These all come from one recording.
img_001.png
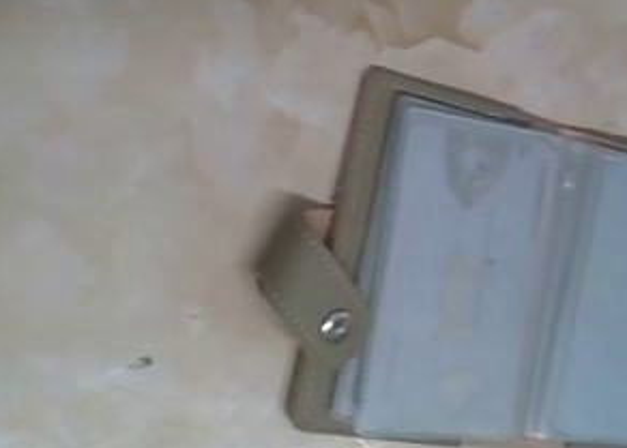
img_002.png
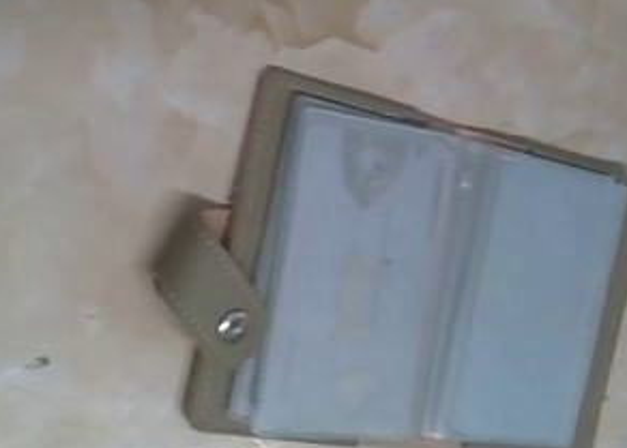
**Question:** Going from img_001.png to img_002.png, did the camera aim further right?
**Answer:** yes

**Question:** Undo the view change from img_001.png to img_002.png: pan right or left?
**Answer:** left

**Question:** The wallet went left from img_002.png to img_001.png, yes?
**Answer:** no

